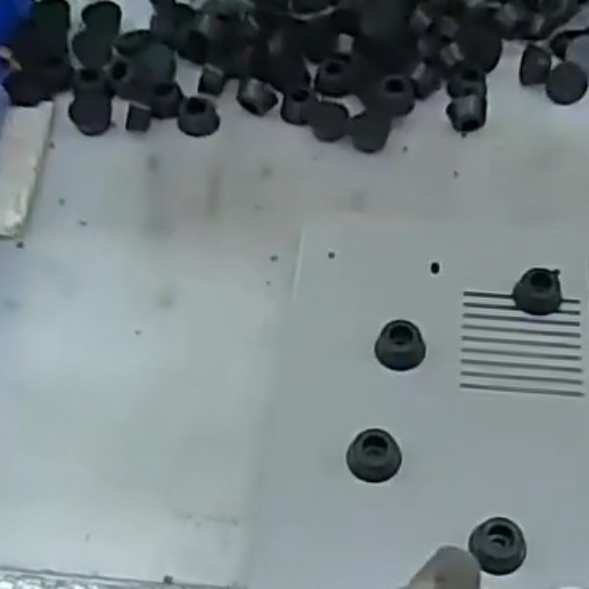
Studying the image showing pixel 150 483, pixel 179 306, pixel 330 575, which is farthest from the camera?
pixel 179 306

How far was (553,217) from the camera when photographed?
0.50m

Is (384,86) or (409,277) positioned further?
(384,86)

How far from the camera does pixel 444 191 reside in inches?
20.59

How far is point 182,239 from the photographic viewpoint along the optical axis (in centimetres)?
52.6

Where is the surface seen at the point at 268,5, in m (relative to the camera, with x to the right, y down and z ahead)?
(-0.015, -0.175, 0.591)

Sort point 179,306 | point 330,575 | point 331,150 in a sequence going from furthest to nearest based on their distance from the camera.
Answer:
point 331,150
point 179,306
point 330,575

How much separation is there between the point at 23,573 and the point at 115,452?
6.9 centimetres

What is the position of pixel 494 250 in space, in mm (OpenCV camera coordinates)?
(106, -23, 488)

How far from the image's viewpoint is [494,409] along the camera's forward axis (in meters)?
0.43

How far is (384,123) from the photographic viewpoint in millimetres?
552

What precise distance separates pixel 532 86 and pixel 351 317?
20.4 centimetres

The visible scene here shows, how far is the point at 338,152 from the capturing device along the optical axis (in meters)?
0.55

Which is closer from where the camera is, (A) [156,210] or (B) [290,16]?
(A) [156,210]

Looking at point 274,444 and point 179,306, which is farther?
point 179,306

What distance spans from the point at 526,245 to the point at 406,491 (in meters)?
0.16

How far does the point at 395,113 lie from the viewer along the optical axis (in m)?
0.55

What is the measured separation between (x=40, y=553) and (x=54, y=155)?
24.3 centimetres

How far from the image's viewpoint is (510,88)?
1.864 feet

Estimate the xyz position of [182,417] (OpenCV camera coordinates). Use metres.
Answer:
(-0.055, 0.061, 0.455)

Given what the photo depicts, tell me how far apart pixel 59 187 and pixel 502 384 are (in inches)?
10.89

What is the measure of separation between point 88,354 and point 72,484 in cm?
7.3

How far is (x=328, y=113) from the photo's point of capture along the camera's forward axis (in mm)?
560
